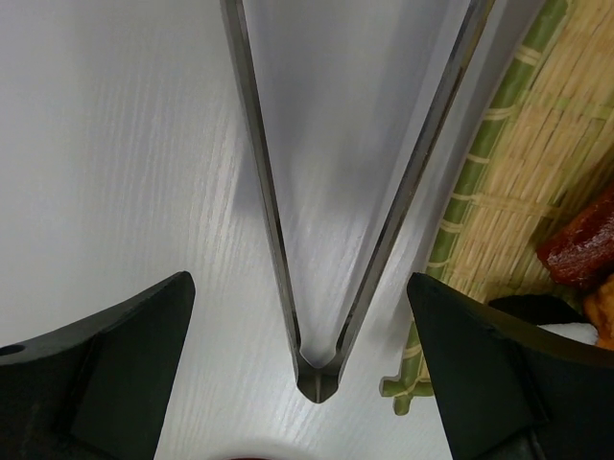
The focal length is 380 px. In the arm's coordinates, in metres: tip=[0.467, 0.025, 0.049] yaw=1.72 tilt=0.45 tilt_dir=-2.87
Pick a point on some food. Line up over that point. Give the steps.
Food: at (578, 254)
Spot straight below the gripper: (308, 244)
Offset right in the image: about 0.113 m
Offset up in the image: about 0.010 m (as if seen from straight overhead; perspective puts the point's pixel below the landing spot)
Image right, in the arm's axes = (cos(yaw), sin(yaw)) = (cos(1.72), sin(1.72)) = (-0.149, 0.989)
Image up, in the arm's axes = (-sin(yaw), cos(yaw)) = (-0.989, -0.149)
Move = offset right * image right + offset up * image up = 0.113 * (-0.149, 0.989) + 0.010 * (-0.989, -0.149) = (-0.027, 0.110) m
Target = tip + move = (0.467, 0.025) + (-0.027, 0.110) = (0.440, 0.135) m
Length of the move = sqrt((-0.027)^2 + 0.110^2) = 0.113 m
Already lined up (within 0.02 m)? 0.113 >= 0.02, so no
